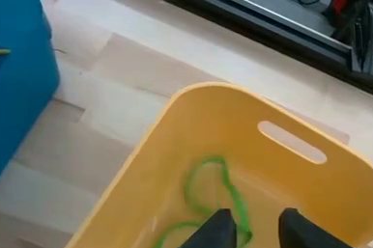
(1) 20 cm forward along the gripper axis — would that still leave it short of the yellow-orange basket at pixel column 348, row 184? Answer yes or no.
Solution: No.
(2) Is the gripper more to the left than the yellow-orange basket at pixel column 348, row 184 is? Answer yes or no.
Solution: Yes.
